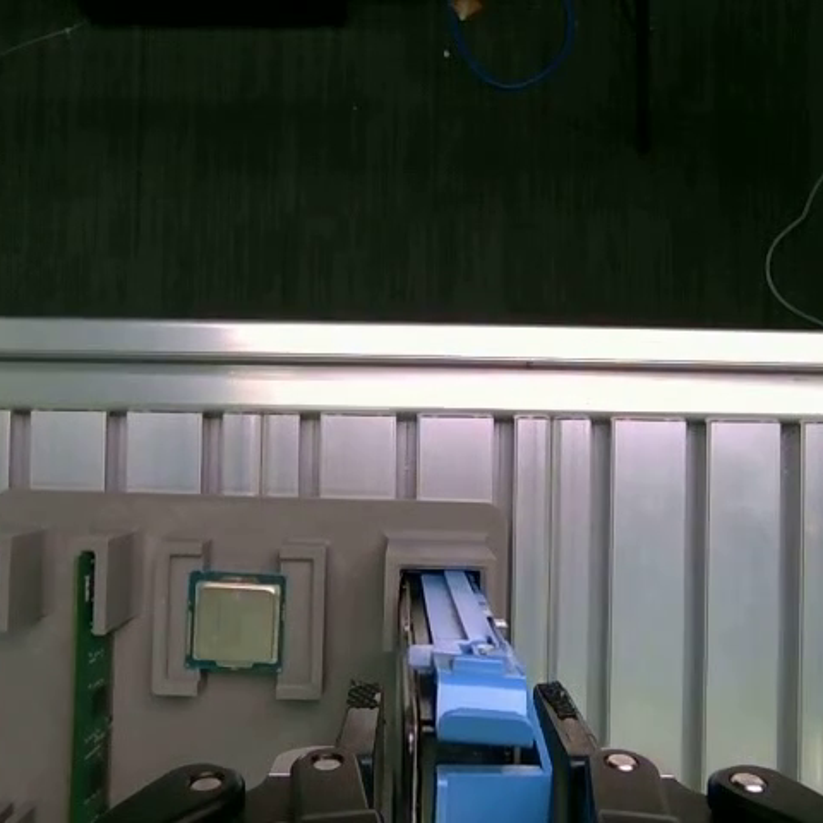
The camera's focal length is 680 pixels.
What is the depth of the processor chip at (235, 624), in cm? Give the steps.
Real size: about 3.6 cm
Edge pixels: (234, 670), (237, 574)
Apparent size = sqrt((237 - 234)^2 + (670 - 574)^2) = 96 px
Depth = focal length * real size / apparent size = 680 * 3.6 / 96 = 25.5 cm
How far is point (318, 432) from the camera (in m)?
0.277
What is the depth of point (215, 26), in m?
1.099
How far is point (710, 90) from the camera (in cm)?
112.7
